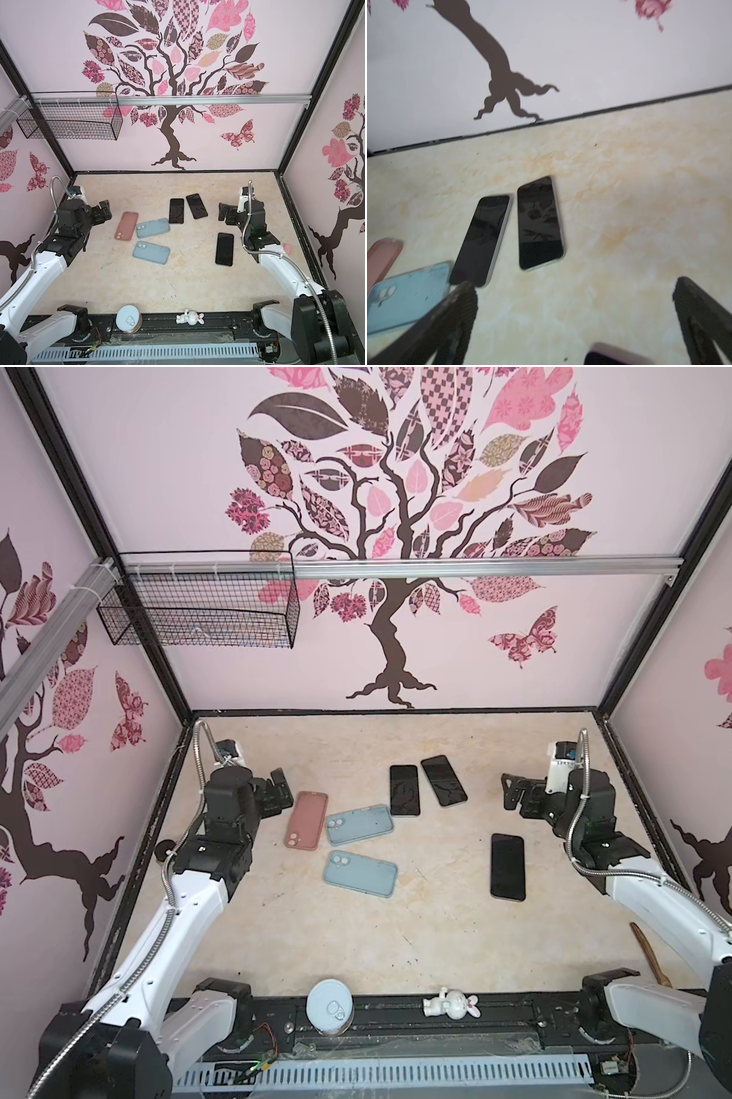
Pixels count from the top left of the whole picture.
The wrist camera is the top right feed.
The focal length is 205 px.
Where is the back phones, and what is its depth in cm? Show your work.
Pixel: (539, 221)
Edges: (539, 178), (542, 264)
Size in the image = √((542 − 539)² + (264 − 178)²) = 86 px
True size ≈ 14.3 cm
Depth = focal length × true size ÷ size in the image = 205 × 14.3 ÷ 86 = 34.1 cm
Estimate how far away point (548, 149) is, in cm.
43.9
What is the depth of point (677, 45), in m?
0.393
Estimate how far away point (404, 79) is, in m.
0.500
